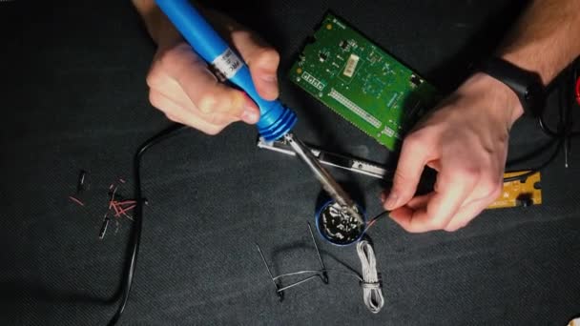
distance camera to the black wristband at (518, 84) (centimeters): 56.7
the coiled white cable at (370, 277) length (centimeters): 8.0
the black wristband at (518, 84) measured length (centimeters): 7.0
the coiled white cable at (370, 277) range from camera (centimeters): 63.7
